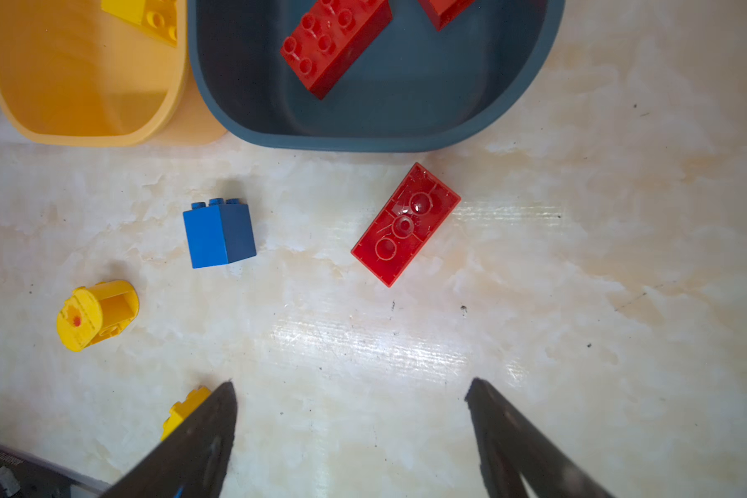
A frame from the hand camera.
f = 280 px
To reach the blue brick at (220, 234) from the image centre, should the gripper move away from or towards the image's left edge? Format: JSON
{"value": "towards"}
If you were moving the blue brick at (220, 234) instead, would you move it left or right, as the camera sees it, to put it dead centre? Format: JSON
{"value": "right"}
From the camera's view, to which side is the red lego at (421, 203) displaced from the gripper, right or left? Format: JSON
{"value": "right"}
